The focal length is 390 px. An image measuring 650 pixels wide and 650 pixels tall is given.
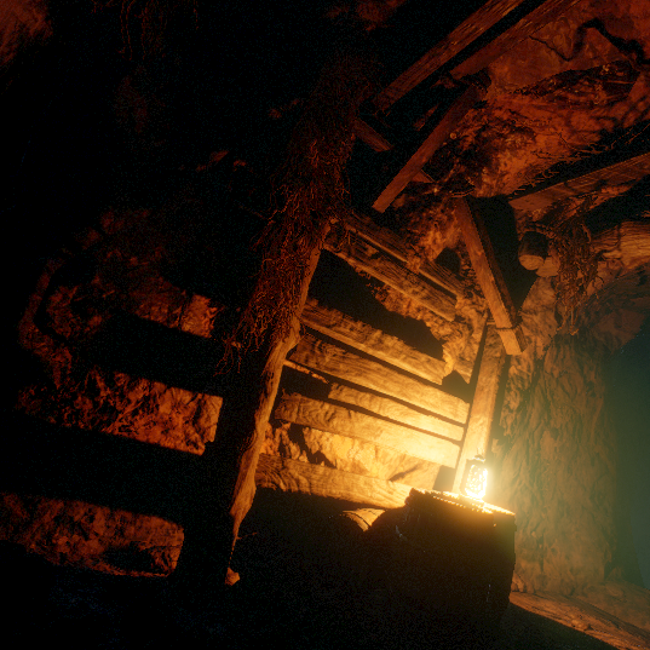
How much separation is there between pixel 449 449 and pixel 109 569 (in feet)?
10.7

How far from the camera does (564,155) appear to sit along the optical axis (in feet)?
12.7

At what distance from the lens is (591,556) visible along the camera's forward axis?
5.71m

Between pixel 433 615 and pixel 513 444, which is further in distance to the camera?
pixel 513 444

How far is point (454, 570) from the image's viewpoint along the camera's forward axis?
8.29ft

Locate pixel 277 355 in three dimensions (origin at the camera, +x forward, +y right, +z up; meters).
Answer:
(2.72, -0.34, -0.22)

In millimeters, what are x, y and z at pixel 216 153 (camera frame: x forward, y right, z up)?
(3139, -875, 1362)

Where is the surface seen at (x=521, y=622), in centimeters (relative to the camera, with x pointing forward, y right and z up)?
(379, 196, -299)

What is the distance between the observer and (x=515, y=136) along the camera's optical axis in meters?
3.50

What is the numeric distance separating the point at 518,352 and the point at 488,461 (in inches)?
66.3

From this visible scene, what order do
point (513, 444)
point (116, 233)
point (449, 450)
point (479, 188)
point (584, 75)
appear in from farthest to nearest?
point (513, 444)
point (449, 450)
point (479, 188)
point (584, 75)
point (116, 233)

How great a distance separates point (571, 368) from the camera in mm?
6143

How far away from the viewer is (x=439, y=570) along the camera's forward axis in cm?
254

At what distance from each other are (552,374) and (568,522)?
2276mm

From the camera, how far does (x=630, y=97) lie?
3244mm

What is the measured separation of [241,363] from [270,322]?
0.41 meters

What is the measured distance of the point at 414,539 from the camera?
2694 mm

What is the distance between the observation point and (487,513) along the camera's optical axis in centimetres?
273

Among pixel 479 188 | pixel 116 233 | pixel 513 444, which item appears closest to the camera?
pixel 116 233

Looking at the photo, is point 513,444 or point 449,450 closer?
point 449,450

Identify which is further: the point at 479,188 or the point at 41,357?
the point at 479,188

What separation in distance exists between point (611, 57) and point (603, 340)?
4.78 metres

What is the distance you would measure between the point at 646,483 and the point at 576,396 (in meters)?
3.67
